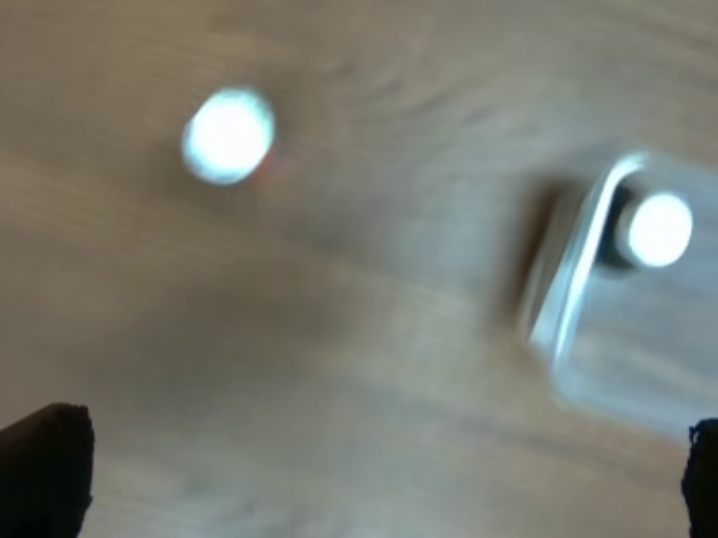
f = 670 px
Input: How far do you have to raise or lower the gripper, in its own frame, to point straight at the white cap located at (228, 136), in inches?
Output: 1.0in down
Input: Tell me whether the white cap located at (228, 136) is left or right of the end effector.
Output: Left
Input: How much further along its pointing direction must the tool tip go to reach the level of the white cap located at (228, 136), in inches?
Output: Roughly 7.8in
